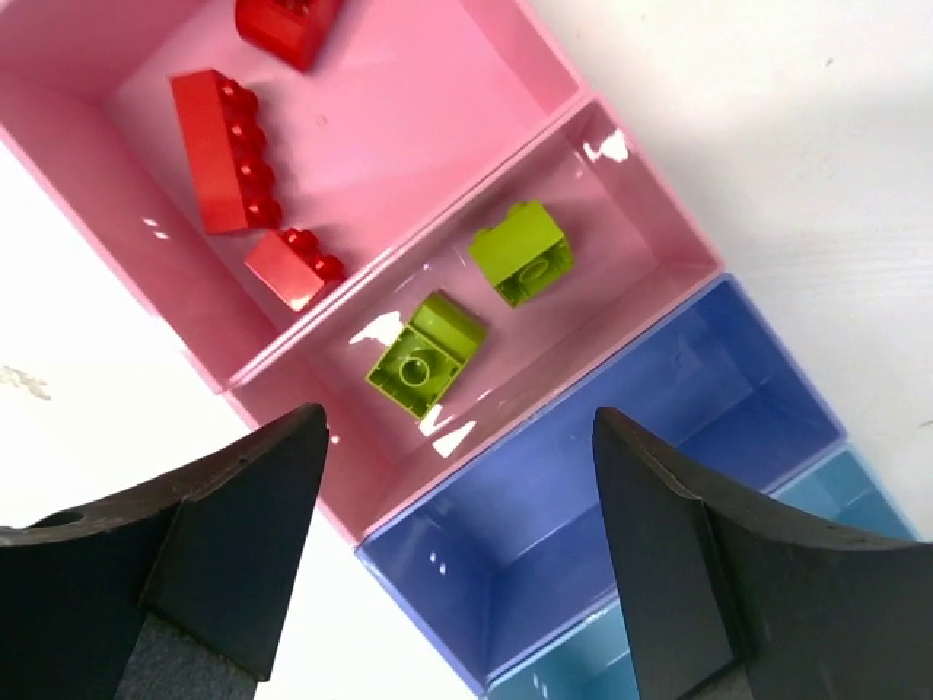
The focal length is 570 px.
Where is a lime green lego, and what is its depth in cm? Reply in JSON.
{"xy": [442, 336], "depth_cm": 24.6}
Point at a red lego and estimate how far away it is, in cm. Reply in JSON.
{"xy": [225, 139], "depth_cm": 22.7}
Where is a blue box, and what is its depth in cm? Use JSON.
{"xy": [497, 562], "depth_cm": 28.4}
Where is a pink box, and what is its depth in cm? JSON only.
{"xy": [439, 113], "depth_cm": 25.4}
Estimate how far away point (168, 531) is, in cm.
7.7
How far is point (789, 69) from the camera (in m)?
0.248
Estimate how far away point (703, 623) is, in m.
0.076
